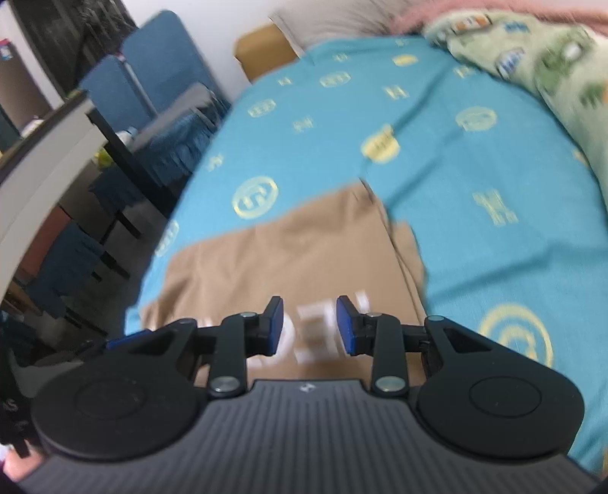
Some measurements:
(1) Which sits further from the lens, pixel <340, 142> or pixel <141, 271>?
Solution: I'd go with pixel <141, 271>.
(2) What's the camera depth reading for pixel <171, 424>? Roughly is fine.
Solution: 40 millimetres.
(3) From the camera's point of view, is pixel <523, 108> more than 700 millimetres away? Write 1 for yes and 0 for no.
Solution: 0
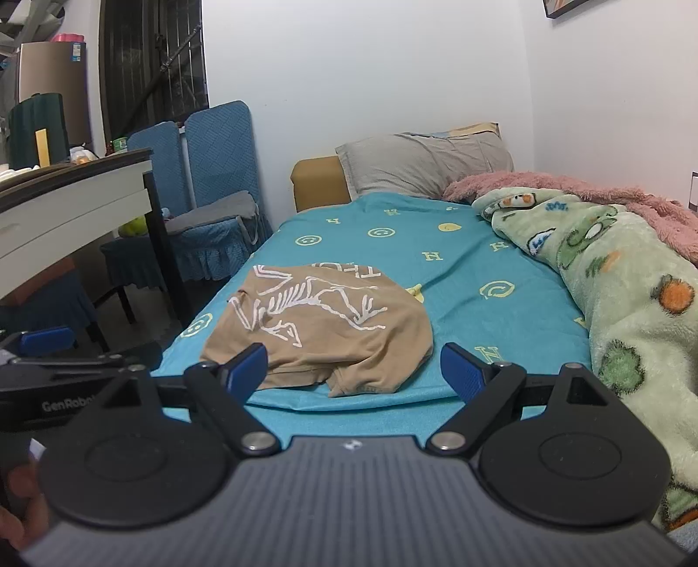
(4) Which sits further from the lens, pixel <128, 226> or pixel <600, 231>?
Solution: I'd go with pixel <128, 226>.
(5) What's the camera depth reading for pixel <502, 390>? Roughly is fine.
Solution: 76 millimetres.
(6) From the camera's point of view, is pixel <368, 69> more than 3000 millimetres away? Write 1 for yes and 0 for no.
Solution: 0
